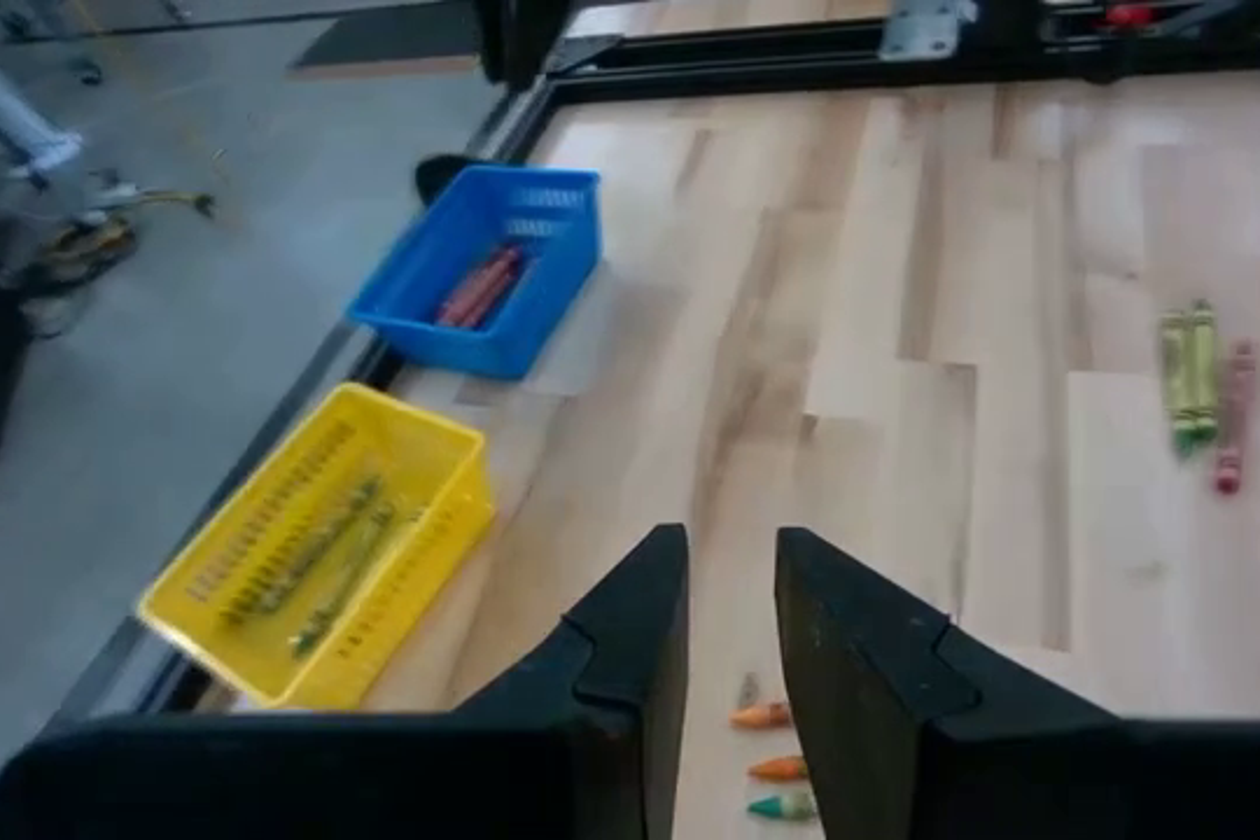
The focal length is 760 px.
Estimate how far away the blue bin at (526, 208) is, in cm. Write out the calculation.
True size ≈ 15.6 cm
Edge pixels: (422, 363), (550, 171)
Size in pixels = √((550 − 422)² + (363 − 171)²) = 231 px
Depth = focal length × true size ÷ size in pixels = 760 × 15.6 ÷ 231 = 51.3 cm
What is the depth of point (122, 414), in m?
1.949
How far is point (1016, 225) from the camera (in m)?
0.464
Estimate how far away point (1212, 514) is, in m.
0.332
